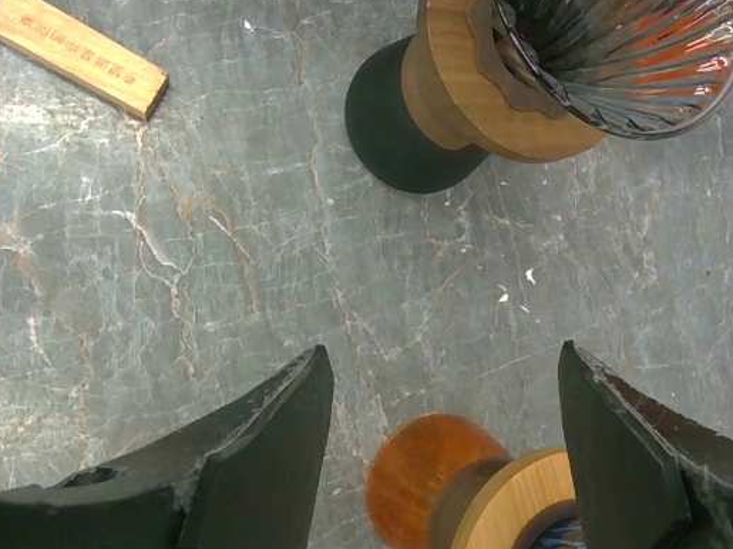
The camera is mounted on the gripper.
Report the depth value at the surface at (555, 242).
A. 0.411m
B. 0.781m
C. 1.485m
A
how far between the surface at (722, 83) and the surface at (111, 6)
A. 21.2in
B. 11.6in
B
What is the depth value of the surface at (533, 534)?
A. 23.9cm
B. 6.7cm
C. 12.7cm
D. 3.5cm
A
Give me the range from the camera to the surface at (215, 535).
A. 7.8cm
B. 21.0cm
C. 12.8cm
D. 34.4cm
A
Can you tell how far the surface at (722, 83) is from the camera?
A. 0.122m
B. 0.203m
B
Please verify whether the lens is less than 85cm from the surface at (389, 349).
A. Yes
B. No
A
